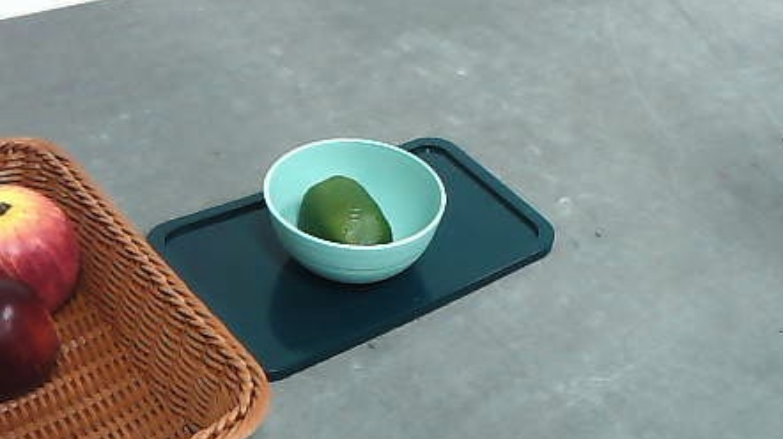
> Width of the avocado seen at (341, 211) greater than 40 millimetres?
yes
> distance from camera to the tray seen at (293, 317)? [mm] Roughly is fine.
525 millimetres
